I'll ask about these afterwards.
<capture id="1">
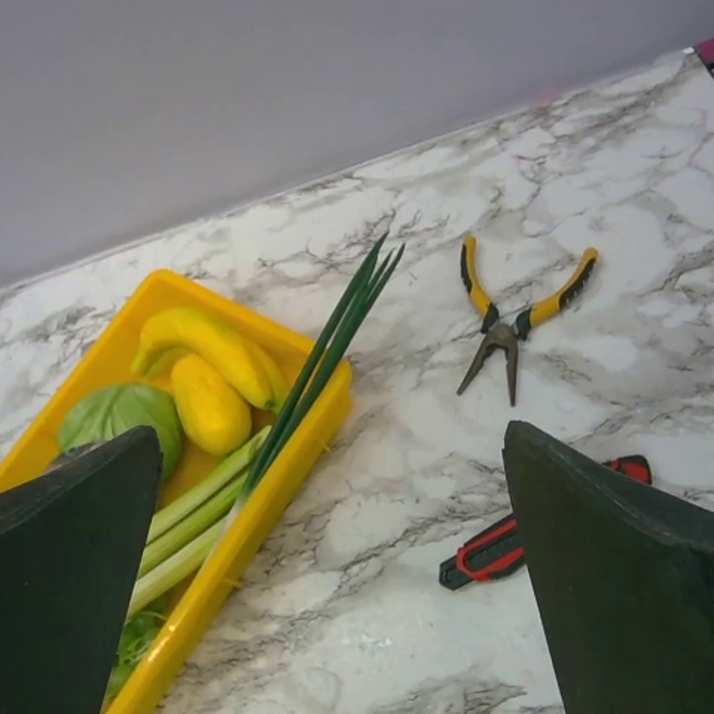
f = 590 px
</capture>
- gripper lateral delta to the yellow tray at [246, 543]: left by 7.4 cm
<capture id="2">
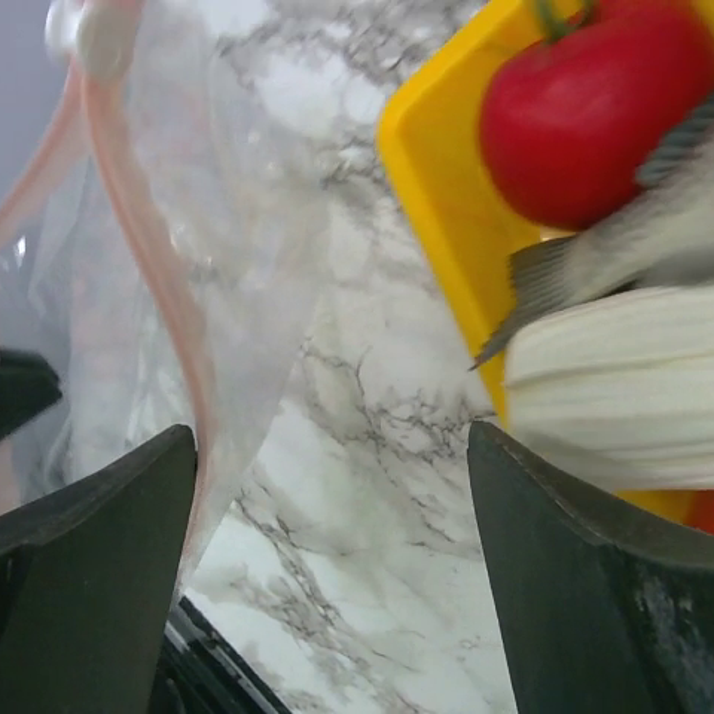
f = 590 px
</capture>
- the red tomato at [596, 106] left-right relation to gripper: right
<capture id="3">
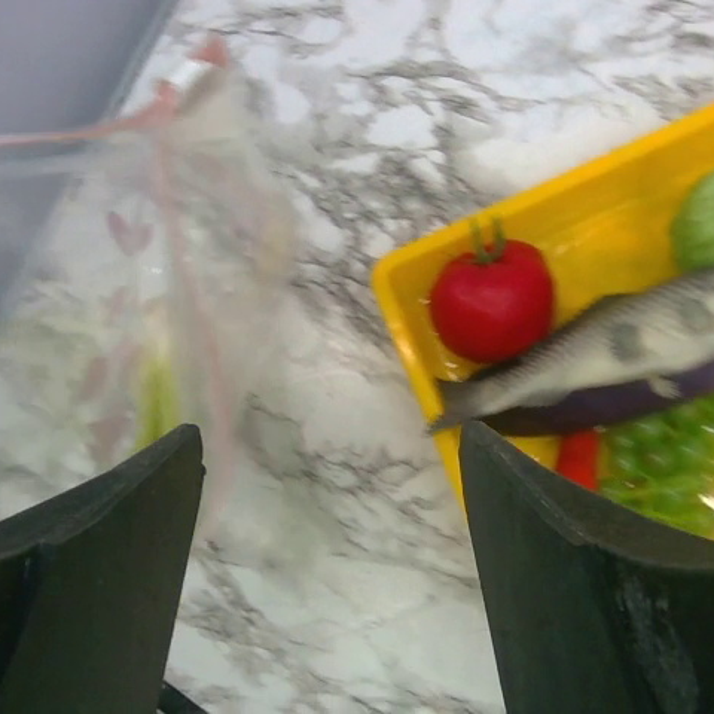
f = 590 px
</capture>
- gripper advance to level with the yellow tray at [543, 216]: 22.8 cm
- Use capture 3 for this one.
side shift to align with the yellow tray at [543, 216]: right by 12.9 cm
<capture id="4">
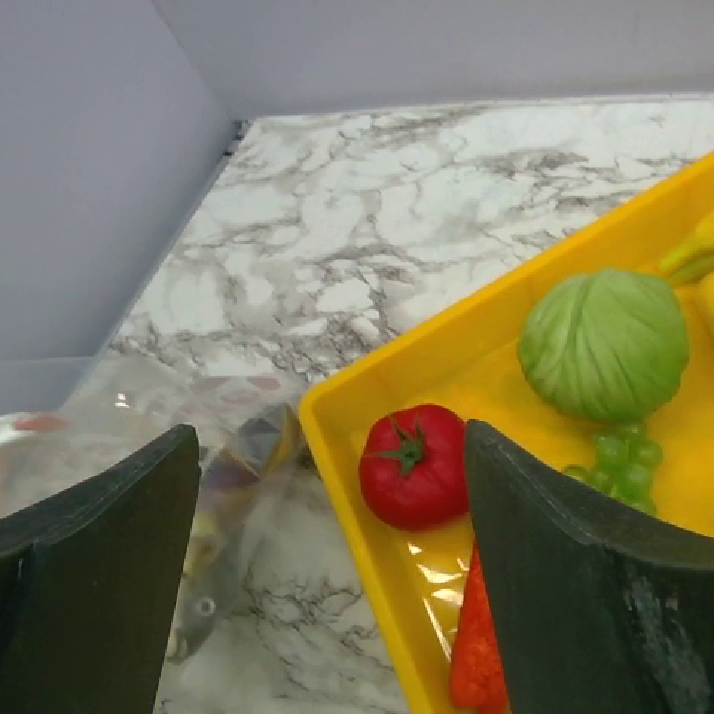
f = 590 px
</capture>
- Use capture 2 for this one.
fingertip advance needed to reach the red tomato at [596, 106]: 8.4 cm
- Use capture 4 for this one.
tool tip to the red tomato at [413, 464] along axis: 9.9 cm
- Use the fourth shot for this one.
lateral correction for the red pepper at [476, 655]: right
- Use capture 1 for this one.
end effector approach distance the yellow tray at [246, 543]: 9.7 cm
